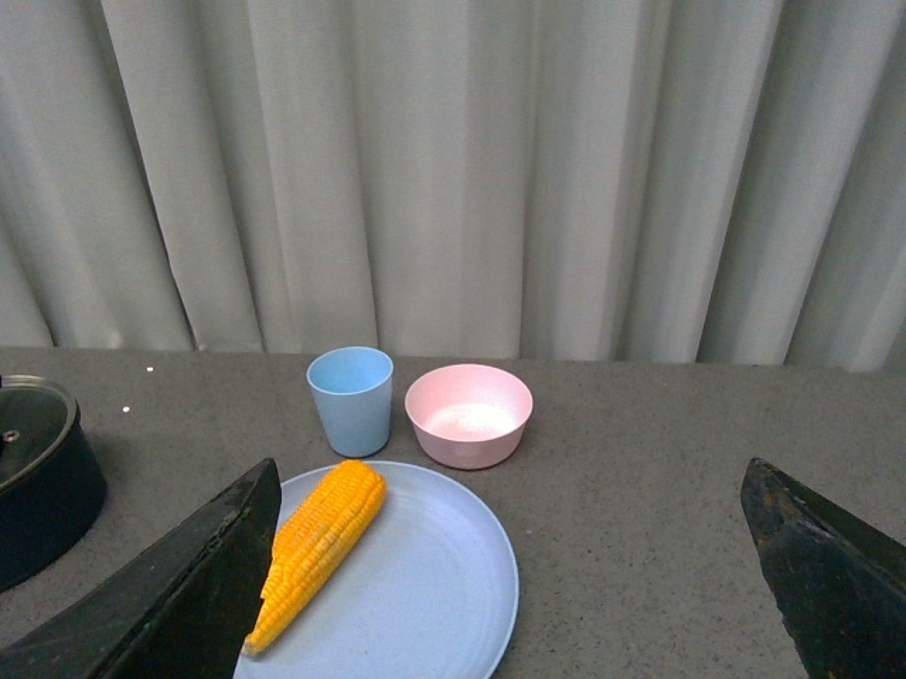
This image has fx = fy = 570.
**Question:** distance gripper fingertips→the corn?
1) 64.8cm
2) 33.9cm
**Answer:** 2) 33.9cm

